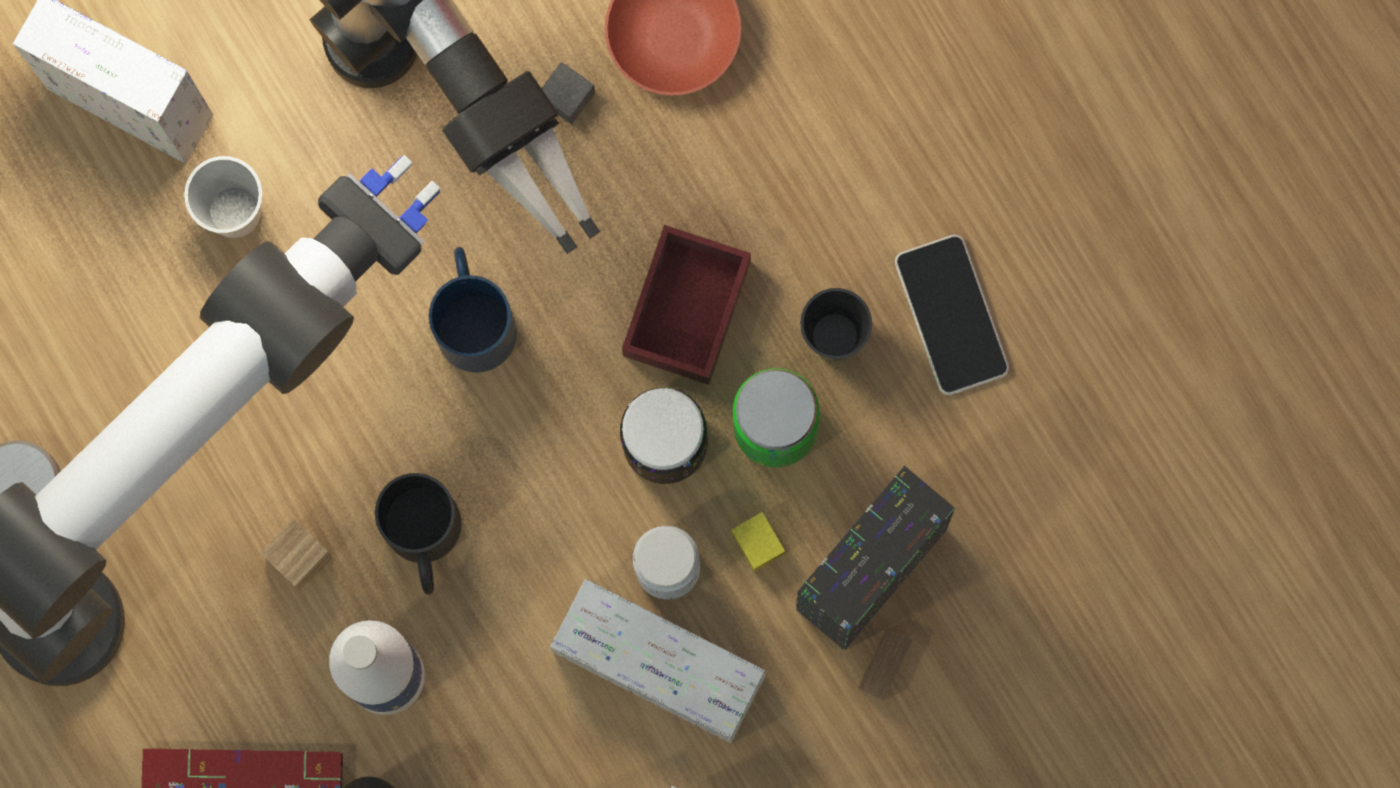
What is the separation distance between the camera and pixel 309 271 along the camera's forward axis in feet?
14.06

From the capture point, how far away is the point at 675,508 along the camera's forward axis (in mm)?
4588

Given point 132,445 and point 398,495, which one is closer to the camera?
point 132,445

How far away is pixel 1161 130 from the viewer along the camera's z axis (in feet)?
15.19

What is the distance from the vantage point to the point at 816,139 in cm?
463.4

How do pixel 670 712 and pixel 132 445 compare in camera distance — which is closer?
pixel 132 445

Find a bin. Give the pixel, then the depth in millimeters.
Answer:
[686,304], 4611 millimeters

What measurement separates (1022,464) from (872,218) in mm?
284

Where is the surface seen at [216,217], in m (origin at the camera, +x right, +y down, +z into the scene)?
(-0.476, -0.174, 4.628)

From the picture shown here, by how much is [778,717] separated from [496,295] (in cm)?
49.3

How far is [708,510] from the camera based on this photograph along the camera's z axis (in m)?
4.59

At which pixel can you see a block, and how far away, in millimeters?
(758, 541), 4552 millimeters

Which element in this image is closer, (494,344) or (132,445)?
(132,445)

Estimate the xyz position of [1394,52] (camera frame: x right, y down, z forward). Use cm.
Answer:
(68.5, -33.7, 463.8)

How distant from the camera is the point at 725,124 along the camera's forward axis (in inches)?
182.57

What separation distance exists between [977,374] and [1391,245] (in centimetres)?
42.7

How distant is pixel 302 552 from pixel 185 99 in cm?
45.1

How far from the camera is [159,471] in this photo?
423.5cm

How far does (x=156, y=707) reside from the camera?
4569mm
